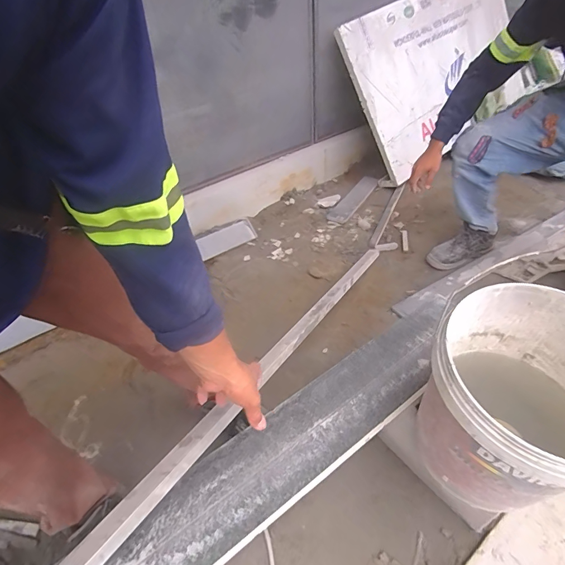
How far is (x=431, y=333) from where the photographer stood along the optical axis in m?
0.939

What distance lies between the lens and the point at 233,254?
1.584 meters

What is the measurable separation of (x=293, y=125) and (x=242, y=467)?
1657 millimetres

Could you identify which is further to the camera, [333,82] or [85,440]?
[333,82]

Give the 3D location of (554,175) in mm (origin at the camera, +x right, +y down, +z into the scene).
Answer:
(1307, -513, 1779)

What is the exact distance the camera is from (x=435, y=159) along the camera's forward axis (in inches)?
46.44

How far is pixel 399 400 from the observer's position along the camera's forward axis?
81.7cm

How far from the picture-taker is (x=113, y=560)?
637mm

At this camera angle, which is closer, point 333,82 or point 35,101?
point 35,101

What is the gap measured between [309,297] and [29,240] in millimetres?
979

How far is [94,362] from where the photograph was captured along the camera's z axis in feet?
3.989

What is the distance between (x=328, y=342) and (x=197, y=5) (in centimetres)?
127.6

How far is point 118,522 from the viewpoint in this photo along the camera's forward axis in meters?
0.538

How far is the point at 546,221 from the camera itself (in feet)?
5.121

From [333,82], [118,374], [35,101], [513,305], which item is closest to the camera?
[35,101]

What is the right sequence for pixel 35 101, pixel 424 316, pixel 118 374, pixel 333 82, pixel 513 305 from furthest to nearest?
1. pixel 333 82
2. pixel 118 374
3. pixel 424 316
4. pixel 513 305
5. pixel 35 101

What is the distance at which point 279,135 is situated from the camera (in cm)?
196.3

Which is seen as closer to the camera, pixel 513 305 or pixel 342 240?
pixel 513 305

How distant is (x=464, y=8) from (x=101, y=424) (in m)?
2.424

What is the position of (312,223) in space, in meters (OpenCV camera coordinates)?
(0.137, -0.270, 1.699)

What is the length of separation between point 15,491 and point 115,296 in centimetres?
36.5

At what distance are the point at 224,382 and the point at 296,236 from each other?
118.5 cm

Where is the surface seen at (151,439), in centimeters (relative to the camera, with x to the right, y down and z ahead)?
(-36.4, 43.5, 102.6)
